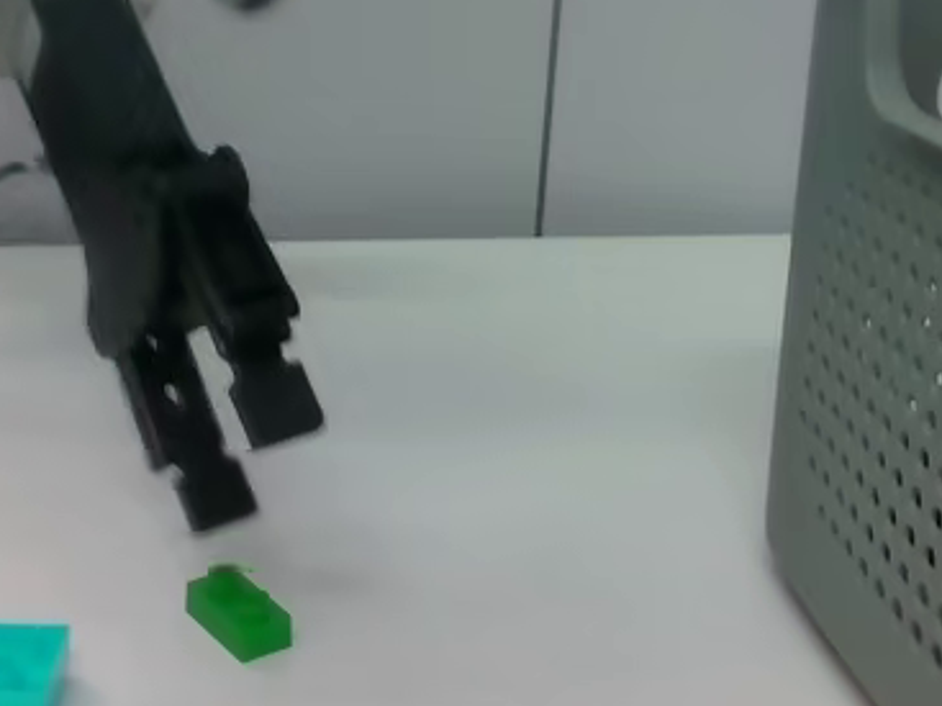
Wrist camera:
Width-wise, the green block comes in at 20 mm.
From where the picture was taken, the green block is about 432 mm away.
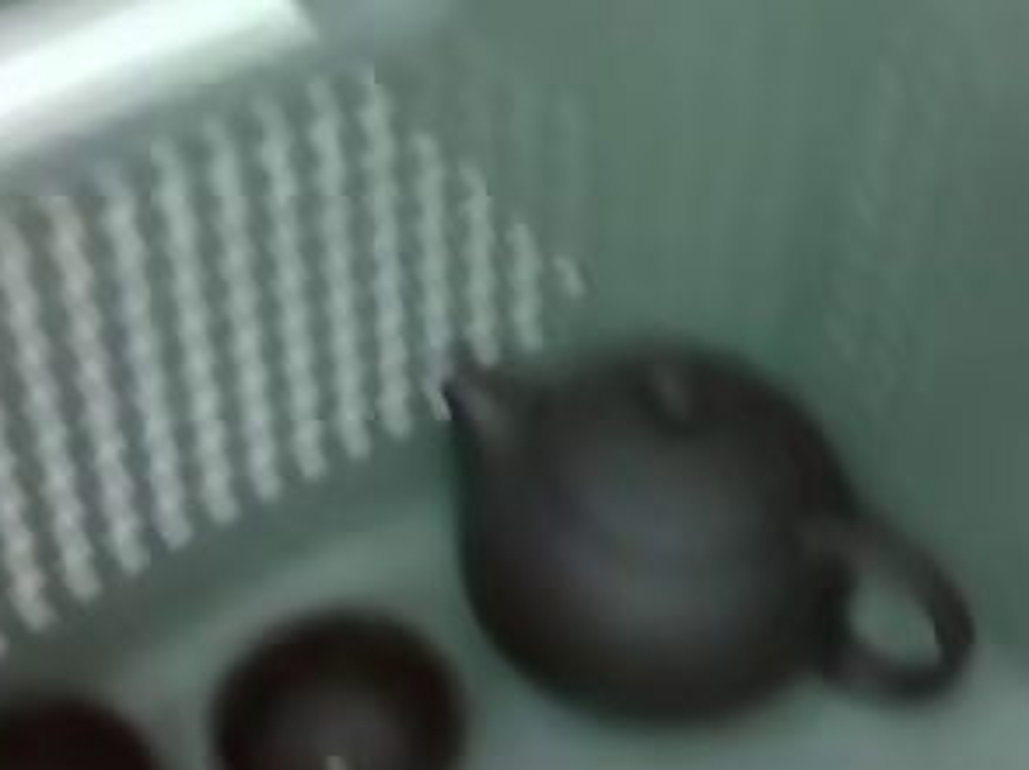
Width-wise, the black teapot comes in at 84 mm.
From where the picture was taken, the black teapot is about 406 mm away.
